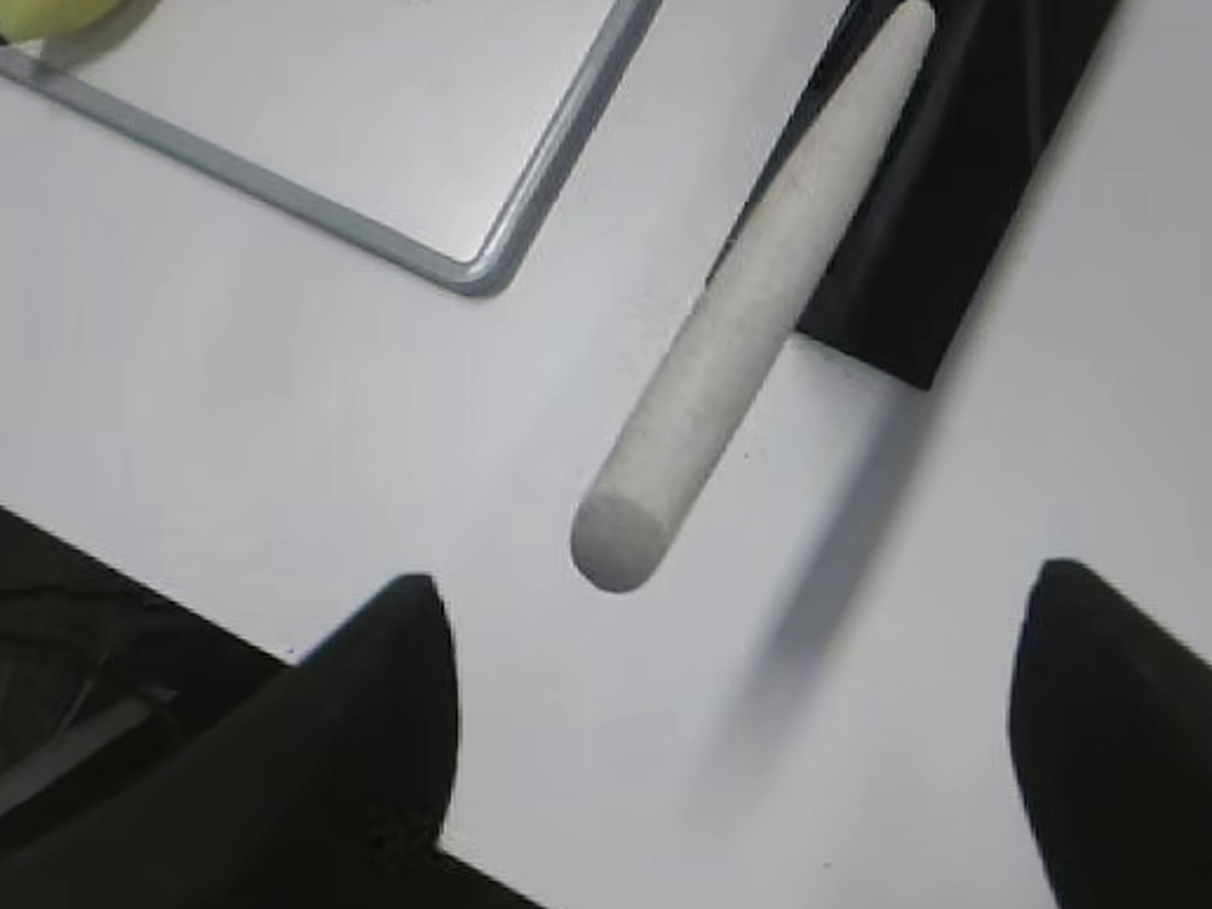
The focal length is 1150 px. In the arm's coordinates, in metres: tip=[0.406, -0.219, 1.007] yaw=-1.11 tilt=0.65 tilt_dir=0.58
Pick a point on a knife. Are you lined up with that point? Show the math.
Knife: pixel (750, 301)
Going straight down, the gripper lands at: (796, 674)
Offset right in the picture ≈ -0.003 m
Offset up in the picture ≈ 0.066 m
Picture right, in the arm's axes = (cos(yaw), sin(yaw)) = (cos(-1.11), sin(-1.11)) = (0.445, -0.896)
Picture up, in the arm's axes = (-sin(yaw), cos(yaw)) = (0.896, 0.445)
Move = offset right * picture right + offset up * picture up = -0.003 * (0.445, -0.896) + 0.066 * (0.896, 0.445) = (0.058, 0.032) m
Goal = tip + move = (0.406, -0.219) + (0.058, 0.032) = (0.464, -0.187) m
Distance to move = sqrt(0.058^2 + 0.032^2) = 0.066 m
Lined up (within 0.02 m)? 0.066 >= 0.02, so no
